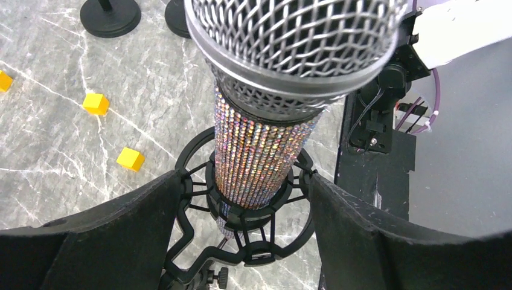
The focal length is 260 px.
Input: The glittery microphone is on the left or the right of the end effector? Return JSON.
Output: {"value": "right"}
